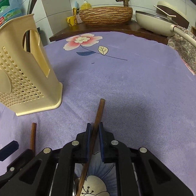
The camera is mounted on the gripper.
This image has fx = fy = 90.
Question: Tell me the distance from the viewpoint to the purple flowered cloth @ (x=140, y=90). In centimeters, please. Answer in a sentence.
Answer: Its depth is about 15.1 centimeters.

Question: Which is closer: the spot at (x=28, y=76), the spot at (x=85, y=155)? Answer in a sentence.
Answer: The spot at (x=85, y=155) is in front.

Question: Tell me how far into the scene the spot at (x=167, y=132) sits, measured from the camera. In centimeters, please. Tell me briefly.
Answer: Looks like 10.2 centimeters.

